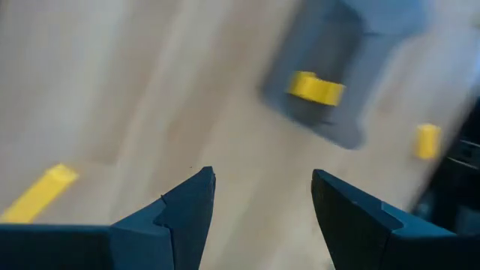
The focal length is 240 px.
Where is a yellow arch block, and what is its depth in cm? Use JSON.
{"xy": [320, 91], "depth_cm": 34.1}
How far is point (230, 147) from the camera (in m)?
0.335
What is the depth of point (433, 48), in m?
0.425
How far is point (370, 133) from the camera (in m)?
0.417
